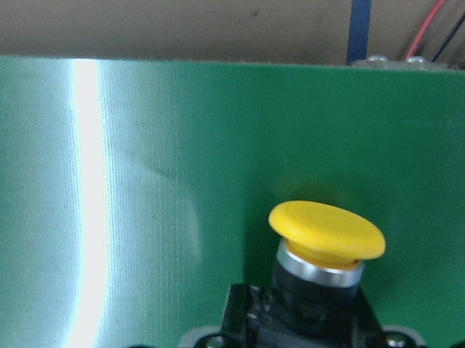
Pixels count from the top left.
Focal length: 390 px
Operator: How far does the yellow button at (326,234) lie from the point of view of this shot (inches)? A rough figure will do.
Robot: About 5 in
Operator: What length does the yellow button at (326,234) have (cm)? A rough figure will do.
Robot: About 4 cm
